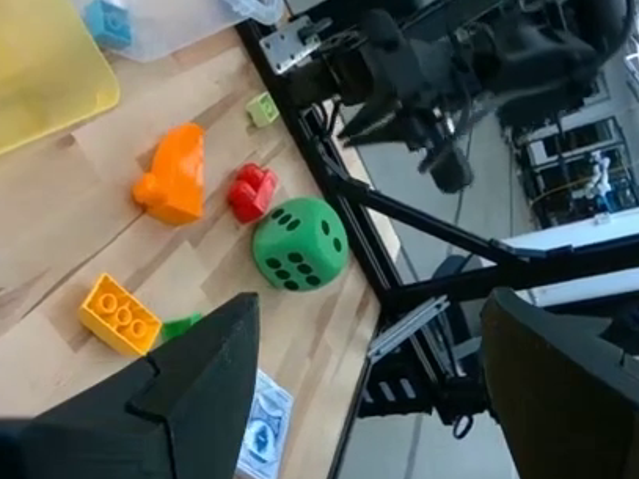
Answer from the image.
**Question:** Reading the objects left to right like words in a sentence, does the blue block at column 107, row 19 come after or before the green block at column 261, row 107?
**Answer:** before

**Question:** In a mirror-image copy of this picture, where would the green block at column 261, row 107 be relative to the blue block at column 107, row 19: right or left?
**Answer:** left

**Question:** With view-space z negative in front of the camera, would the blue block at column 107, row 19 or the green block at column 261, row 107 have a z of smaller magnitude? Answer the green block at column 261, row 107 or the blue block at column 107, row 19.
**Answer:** the blue block

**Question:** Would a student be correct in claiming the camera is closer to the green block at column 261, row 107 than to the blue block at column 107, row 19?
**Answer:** no

